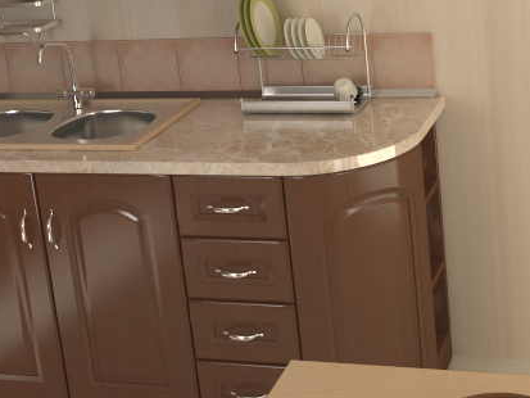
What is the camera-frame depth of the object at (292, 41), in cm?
325.7
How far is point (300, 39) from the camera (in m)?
3.234
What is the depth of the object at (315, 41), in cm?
323.8
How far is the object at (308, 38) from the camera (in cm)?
324.4
